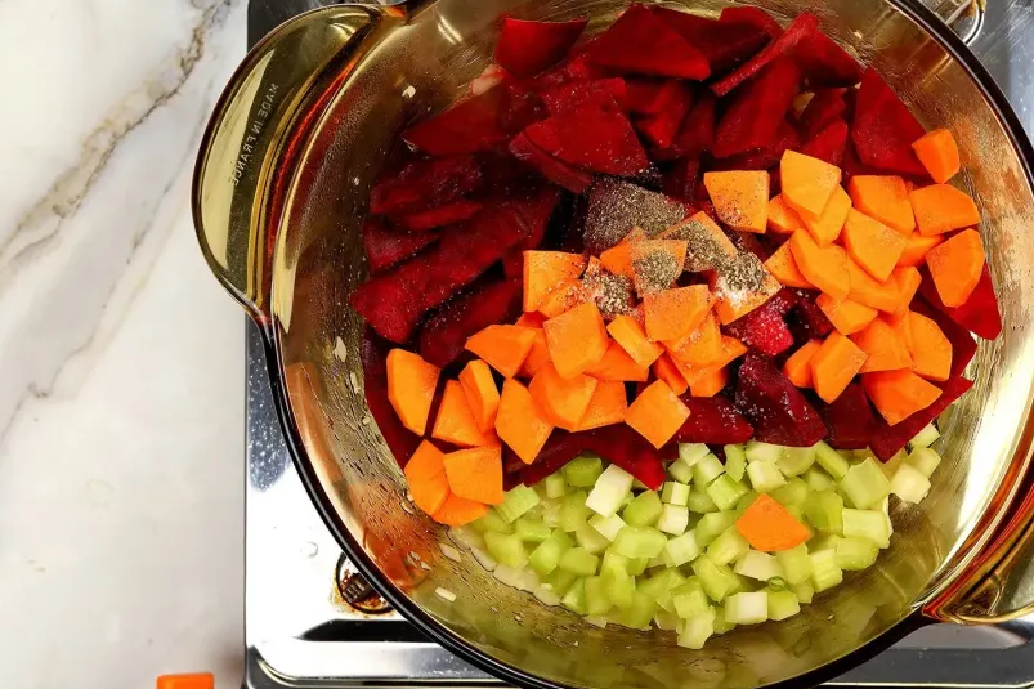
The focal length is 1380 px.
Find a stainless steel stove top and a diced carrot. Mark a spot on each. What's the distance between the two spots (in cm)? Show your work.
Stainless steel stove top: at (412, 665), depth ≈ 48.9 cm
Diced carrot: at (520, 421), depth ≈ 42.2 cm
Difference in the image plane ≈ 10.3 cm
Depth difference = 48.9 - 42.2 = 6.7 cm
Total distance = √(difference in the image plane² + depth difference²) = √(10.3² + 6.7²) = 12.3 cm
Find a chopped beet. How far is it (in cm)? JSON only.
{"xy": [448, 264], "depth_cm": 43.3}
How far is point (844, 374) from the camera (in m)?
0.43
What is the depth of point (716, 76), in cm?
43.1
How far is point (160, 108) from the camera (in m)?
0.53
